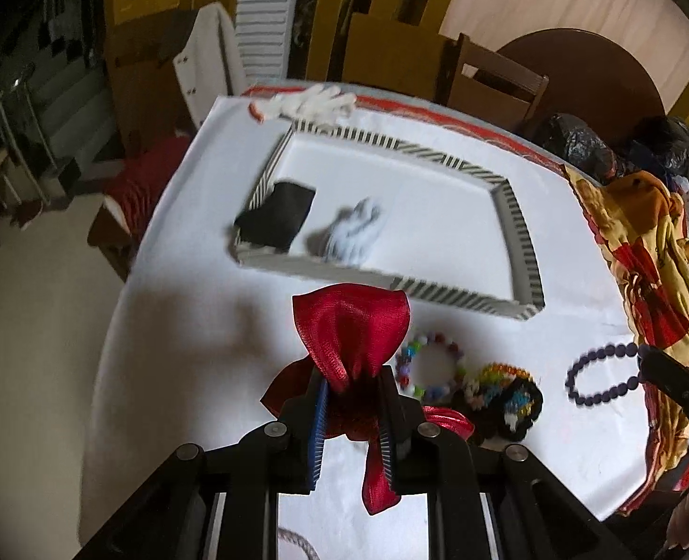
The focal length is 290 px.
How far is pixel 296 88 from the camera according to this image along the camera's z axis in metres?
0.485

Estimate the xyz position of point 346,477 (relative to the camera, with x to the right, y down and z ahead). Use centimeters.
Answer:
(0.1, 15.7, 19.4)

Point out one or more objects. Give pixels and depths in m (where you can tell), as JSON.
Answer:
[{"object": "pale blue scrunchie", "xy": [353, 233], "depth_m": 0.251}, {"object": "patterned cloth", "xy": [651, 266]}, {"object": "red satin bow", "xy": [351, 328], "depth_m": 0.105}, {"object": "striped tray", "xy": [453, 297], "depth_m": 0.269}, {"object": "multicolour bead bracelet", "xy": [429, 366]}, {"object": "braided hair tie", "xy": [301, 555]}]

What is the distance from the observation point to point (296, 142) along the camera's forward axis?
1.245 feet

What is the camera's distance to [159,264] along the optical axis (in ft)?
0.851

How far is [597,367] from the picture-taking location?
28.5 cm

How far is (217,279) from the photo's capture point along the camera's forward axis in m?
0.263

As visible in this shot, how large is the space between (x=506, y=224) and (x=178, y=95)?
100.3 cm

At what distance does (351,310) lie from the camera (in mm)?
106

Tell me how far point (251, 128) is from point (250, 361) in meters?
0.353

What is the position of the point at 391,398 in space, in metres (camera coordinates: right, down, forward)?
(0.016, 0.040, 0.091)

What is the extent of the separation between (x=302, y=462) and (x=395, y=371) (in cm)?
19.1

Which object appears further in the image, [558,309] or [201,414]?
[558,309]

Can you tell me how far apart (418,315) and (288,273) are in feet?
0.435

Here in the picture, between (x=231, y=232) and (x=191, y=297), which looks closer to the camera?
(x=191, y=297)

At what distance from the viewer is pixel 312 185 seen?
0.342 m

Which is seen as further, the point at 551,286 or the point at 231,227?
the point at 551,286

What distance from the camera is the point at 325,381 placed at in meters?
0.102
